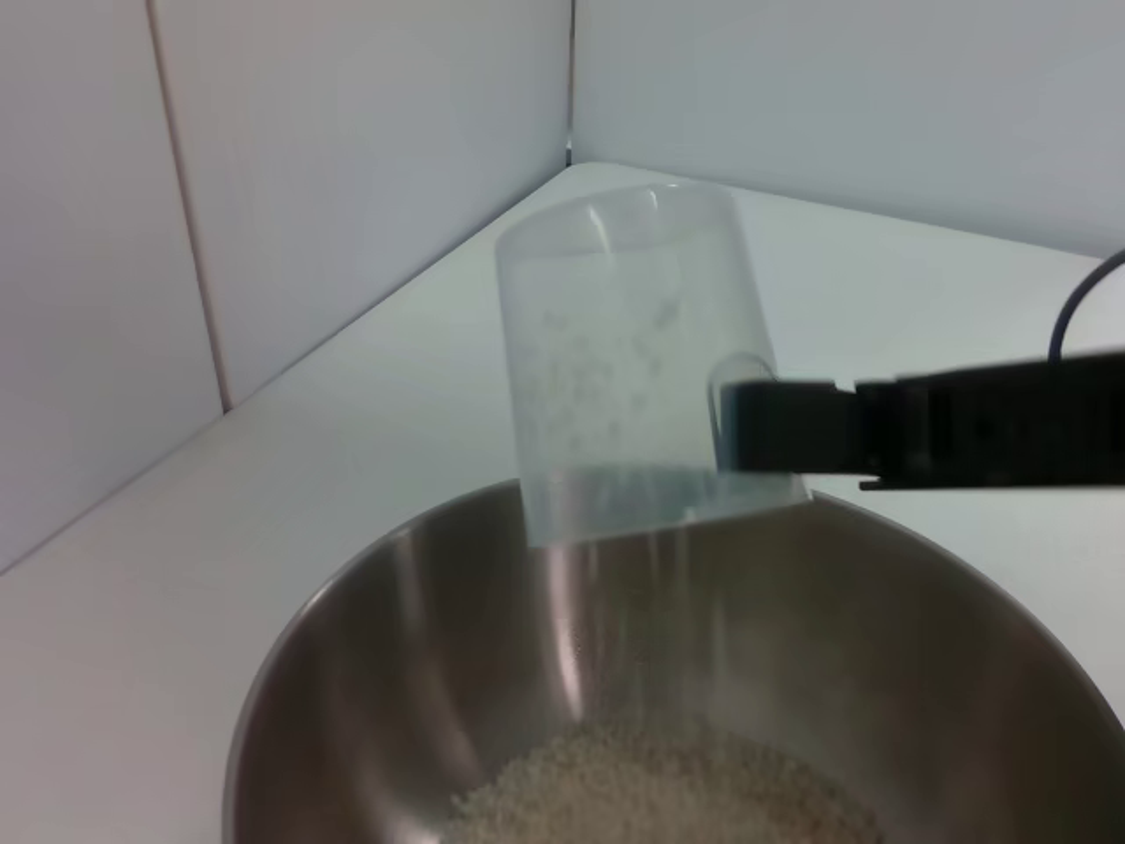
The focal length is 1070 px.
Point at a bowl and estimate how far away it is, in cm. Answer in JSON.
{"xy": [821, 633], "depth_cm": 35.0}
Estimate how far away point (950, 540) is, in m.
0.46
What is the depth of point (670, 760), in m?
0.36
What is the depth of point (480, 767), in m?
0.35
